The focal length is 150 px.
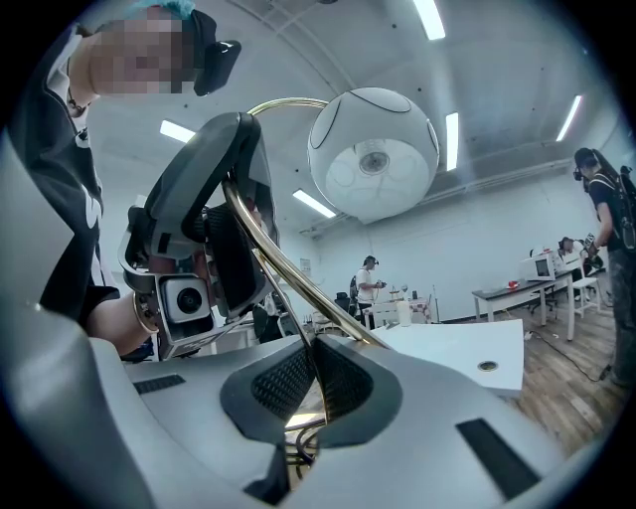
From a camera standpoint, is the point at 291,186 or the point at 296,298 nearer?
the point at 291,186

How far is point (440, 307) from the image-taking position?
277.6 centimetres

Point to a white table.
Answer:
(456, 348)

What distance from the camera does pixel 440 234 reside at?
290.4 cm

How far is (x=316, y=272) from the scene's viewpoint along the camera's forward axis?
183.41 inches

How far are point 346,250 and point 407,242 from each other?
1712 mm

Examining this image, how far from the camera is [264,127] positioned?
1.741 metres

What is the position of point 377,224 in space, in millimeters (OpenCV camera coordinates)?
(1596, -911, 3893)

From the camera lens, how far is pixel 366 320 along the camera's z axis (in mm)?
2342

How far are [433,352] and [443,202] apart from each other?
12.815 feet

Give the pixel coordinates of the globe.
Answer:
(374, 153)

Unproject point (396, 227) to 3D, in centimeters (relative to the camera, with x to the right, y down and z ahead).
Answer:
(199.2, -78.4, 358.1)

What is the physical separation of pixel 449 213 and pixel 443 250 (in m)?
0.887

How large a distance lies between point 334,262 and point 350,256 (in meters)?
0.552

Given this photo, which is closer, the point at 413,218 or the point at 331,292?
the point at 413,218

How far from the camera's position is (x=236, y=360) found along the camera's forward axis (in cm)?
8.1

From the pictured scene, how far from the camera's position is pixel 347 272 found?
4297 millimetres

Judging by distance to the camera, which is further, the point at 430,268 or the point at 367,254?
the point at 367,254

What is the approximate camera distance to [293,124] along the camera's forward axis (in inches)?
70.68
